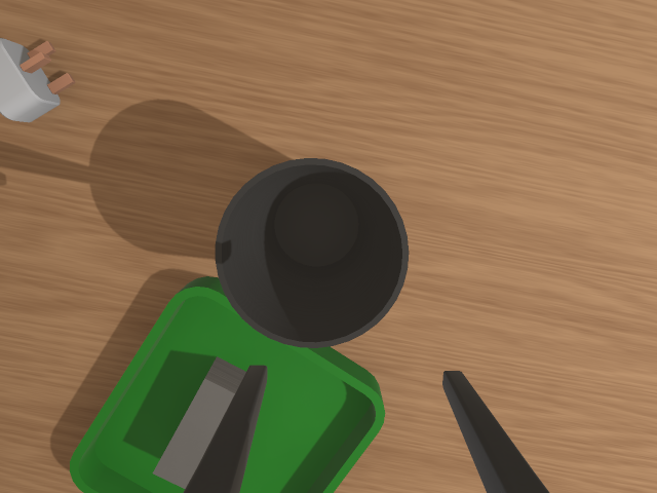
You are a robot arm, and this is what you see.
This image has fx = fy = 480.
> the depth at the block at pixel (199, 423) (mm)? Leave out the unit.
319
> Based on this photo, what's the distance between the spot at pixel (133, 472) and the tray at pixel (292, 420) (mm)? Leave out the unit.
127
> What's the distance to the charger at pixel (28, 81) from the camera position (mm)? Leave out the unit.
289
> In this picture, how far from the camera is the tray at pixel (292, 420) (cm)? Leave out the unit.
35.7
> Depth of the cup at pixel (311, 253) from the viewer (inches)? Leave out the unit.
13.1
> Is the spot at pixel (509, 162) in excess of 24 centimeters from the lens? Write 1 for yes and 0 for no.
1
